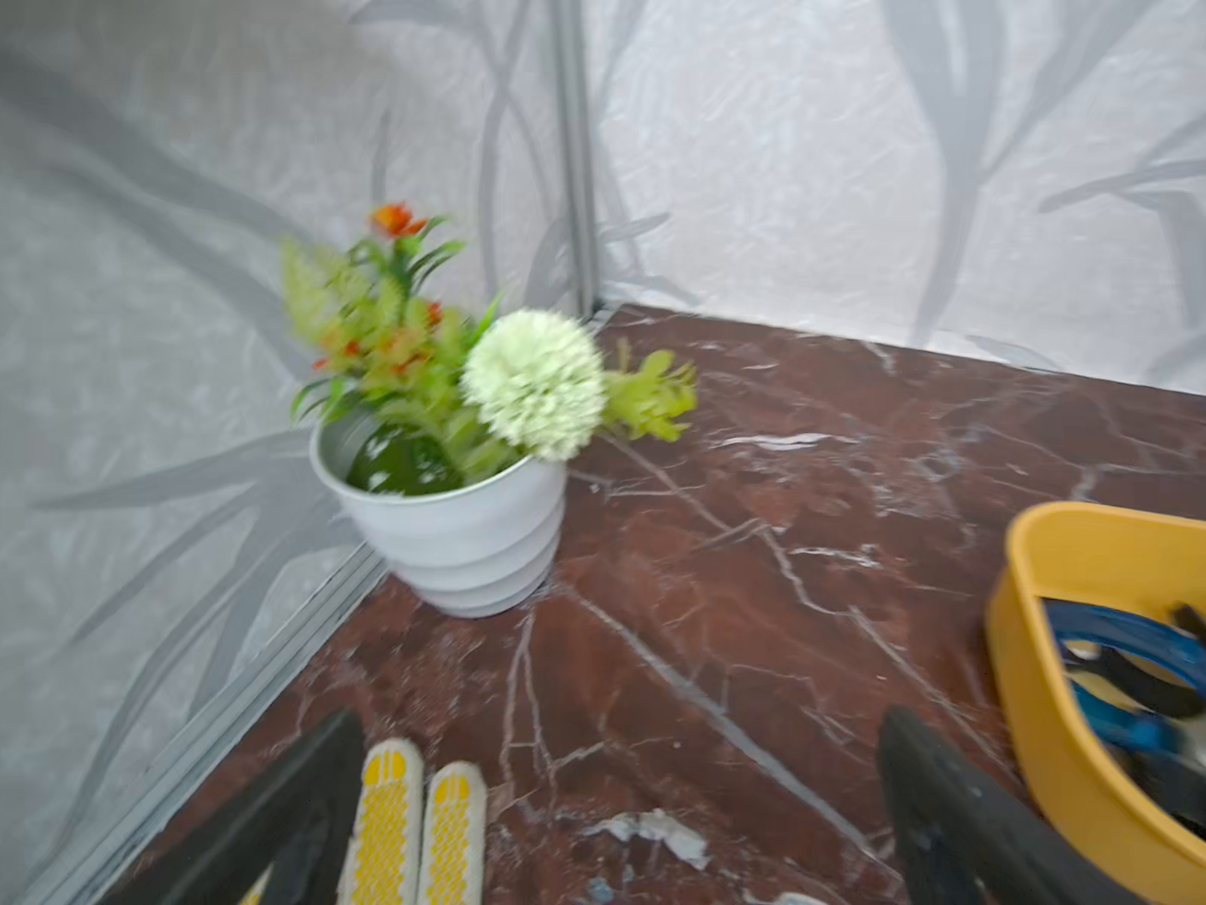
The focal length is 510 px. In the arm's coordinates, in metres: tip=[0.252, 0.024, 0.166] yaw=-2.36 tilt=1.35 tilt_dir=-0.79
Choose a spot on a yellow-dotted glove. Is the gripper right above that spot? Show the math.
Yellow-dotted glove: at (384, 816)
Where the gripper would land: below the picture
Offset right in the picture: about -0.112 m
Offset up in the picture: about 0.038 m
Picture right, in the arm's axes = (cos(yaw), sin(yaw)) = (cos(-2.36), sin(-2.36)) = (-0.710, -0.704)
Picture up, in the arm's axes = (-sin(yaw), cos(yaw)) = (0.704, -0.710)
Move = offset right * picture right + offset up * picture up = -0.112 * (-0.710, -0.704) + 0.038 * (0.704, -0.710) = (0.106, 0.052) m
Goal = tip + move = (0.252, 0.024) + (0.106, 0.052) = (0.358, 0.076) m
Length of the move = sqrt(0.106^2 + 0.052^2) = 0.118 m
Lined up (within 0.02 m)? 0.118 >= 0.02, so no
